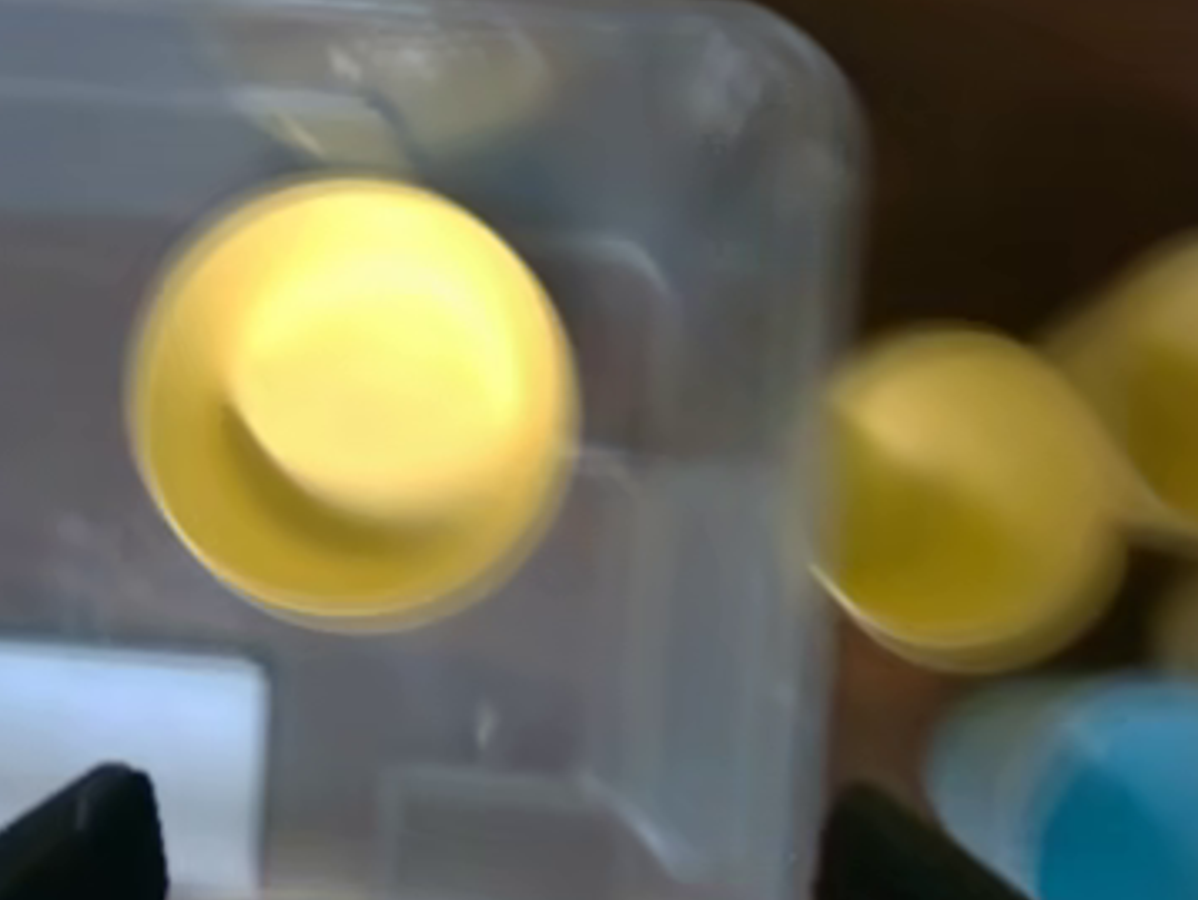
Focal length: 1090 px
When the blue cup near (1129, 791) and the yellow bowl near (346, 356) are compared by camera distance, the farther is the yellow bowl.
The span of the yellow bowl near (346, 356) from edge to edge is 12.5 cm.
